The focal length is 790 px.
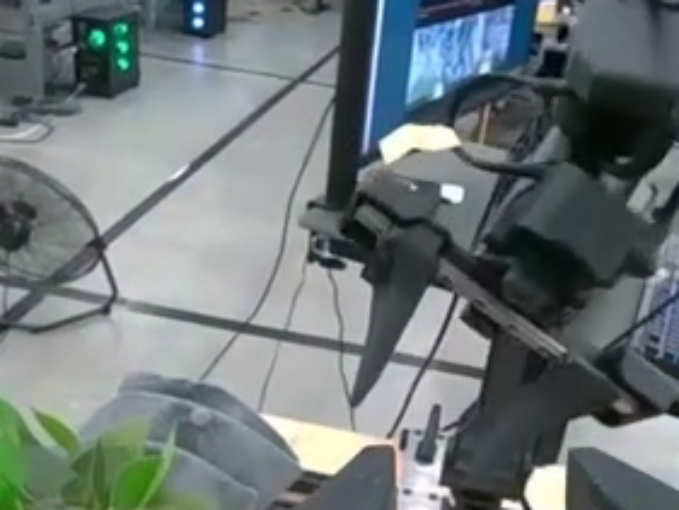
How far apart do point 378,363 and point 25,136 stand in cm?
424.6

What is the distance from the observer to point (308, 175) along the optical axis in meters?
4.156

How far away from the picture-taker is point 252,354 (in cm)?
261.4

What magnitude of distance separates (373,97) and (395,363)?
166.1 cm

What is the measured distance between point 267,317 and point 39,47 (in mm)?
2437

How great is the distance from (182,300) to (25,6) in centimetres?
230.1

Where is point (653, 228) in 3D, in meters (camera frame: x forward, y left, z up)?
(0.334, -0.137, 0.012)

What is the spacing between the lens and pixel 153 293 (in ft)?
9.618

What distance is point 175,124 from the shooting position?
4.669m

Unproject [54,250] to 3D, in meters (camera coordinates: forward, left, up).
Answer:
(2.628, 0.921, 0.010)

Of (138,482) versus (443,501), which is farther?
(443,501)

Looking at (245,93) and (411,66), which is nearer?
(411,66)

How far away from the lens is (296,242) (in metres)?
3.424

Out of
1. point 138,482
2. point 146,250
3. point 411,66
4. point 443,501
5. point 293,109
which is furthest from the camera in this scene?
point 293,109

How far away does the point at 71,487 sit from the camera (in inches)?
12.59

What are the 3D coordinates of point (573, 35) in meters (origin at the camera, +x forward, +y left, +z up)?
(0.351, -0.105, 0.097)

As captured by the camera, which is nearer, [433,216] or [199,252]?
[433,216]

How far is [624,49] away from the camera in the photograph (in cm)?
34.3

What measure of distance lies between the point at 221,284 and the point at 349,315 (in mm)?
517

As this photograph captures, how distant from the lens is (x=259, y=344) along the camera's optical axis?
268.1 centimetres

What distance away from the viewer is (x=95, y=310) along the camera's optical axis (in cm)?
279.4

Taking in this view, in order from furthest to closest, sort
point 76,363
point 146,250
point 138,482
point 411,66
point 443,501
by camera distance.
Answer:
point 146,250 → point 76,363 → point 411,66 → point 443,501 → point 138,482

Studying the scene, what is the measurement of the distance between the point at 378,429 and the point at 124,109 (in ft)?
10.464
